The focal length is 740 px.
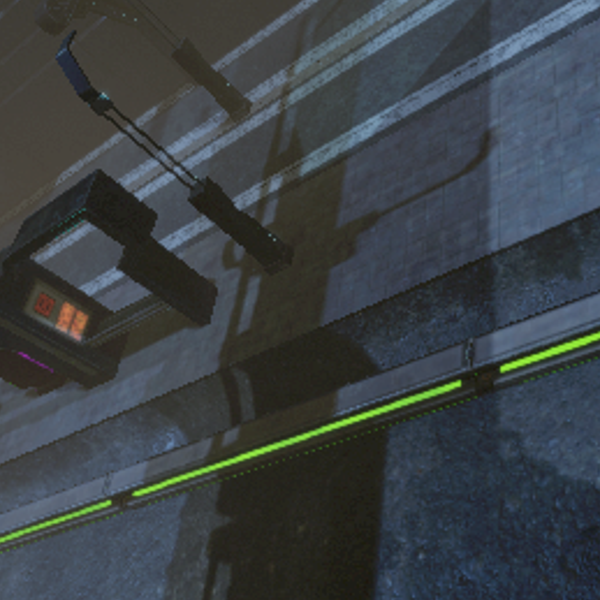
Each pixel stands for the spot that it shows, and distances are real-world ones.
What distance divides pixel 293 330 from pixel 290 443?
2.36 metres

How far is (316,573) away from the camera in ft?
42.4

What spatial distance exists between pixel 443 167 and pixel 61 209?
784 cm

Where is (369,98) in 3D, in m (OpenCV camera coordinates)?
(1.88, -4.81, 19.38)

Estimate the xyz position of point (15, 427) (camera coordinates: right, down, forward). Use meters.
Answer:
(-7.83, 3.82, 22.85)

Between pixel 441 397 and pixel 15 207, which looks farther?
pixel 15 207

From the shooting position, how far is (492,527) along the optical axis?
10.9 metres

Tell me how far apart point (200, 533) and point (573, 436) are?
28.4 feet

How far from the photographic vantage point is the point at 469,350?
40.8ft

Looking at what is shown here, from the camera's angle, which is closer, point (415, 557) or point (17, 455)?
point (415, 557)

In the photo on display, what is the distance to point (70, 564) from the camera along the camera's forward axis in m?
18.8

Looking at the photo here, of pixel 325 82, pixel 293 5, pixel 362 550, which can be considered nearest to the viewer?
pixel 362 550

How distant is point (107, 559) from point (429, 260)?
34.2ft

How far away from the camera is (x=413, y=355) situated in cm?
1415

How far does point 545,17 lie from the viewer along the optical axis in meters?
16.0

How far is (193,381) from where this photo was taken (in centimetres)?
1749

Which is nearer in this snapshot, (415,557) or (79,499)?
(415,557)

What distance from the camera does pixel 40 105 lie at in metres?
31.7

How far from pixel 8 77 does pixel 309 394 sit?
67.7 feet

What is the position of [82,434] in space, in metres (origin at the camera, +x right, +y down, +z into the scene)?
(-5.35, 3.57, 20.09)

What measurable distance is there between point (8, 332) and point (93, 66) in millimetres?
13923

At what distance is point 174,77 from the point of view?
29795mm

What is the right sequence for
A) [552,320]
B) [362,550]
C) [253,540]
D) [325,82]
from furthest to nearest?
[325,82] > [253,540] > [362,550] > [552,320]
